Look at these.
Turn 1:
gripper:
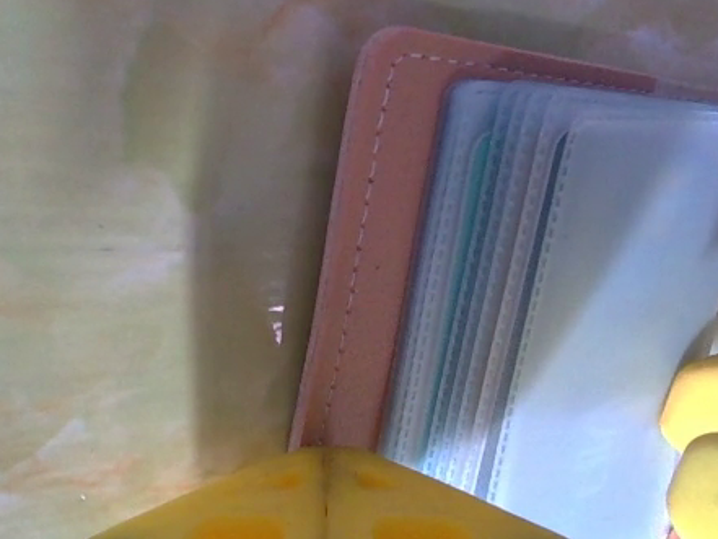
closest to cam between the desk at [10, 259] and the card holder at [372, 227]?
the desk
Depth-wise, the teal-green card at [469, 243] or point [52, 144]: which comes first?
point [52, 144]
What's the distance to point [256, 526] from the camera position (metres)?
0.072 meters
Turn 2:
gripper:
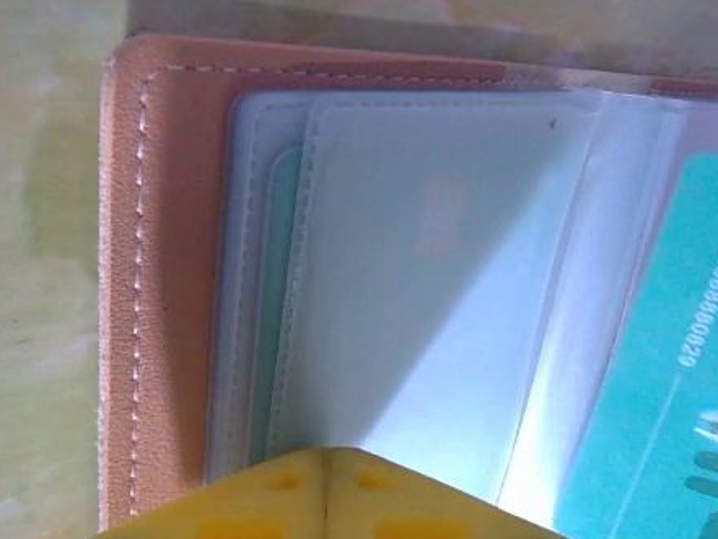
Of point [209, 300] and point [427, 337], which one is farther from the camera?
point [427, 337]
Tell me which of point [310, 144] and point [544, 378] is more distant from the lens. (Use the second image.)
point [544, 378]
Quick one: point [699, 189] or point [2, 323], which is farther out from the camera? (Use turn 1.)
point [699, 189]
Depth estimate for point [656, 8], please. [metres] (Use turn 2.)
0.122 meters
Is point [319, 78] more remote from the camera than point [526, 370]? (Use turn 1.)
nope
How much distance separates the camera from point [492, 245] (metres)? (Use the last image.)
0.098 meters
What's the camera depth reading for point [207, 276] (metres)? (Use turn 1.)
0.078 meters
